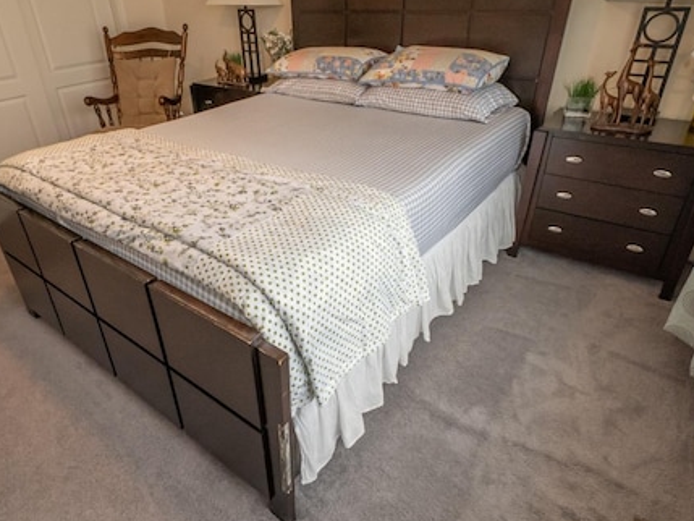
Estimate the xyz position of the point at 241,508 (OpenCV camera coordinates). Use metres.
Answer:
(-0.31, 0.72, 1.32)

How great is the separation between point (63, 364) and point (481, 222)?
74.9 inches

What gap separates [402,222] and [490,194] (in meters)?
0.97

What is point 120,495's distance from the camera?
1.33 m

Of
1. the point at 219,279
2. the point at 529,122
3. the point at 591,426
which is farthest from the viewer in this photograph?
the point at 529,122

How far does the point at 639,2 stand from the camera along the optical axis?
6.91 ft

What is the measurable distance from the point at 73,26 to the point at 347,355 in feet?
11.3

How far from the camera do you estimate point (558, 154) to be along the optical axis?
2145mm

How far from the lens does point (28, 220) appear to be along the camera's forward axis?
5.05 ft

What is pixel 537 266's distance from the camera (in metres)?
2.43

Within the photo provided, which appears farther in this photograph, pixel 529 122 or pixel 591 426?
pixel 529 122

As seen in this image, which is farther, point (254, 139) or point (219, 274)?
point (254, 139)

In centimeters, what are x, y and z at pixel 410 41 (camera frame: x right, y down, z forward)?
(35, -127, 257)

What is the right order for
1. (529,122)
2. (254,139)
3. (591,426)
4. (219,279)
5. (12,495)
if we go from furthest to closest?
(529,122), (254,139), (591,426), (12,495), (219,279)

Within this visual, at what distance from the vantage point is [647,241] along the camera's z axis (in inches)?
84.9

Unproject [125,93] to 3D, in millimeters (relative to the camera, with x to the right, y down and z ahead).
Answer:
(-1646, -1242, 3112)

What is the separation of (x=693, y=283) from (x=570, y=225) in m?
0.60

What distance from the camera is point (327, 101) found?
2518mm

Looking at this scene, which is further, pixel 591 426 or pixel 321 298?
pixel 591 426

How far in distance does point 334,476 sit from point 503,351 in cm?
87

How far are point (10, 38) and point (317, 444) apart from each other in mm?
3365

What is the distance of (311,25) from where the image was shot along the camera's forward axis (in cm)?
286

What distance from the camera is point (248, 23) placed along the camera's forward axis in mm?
3217
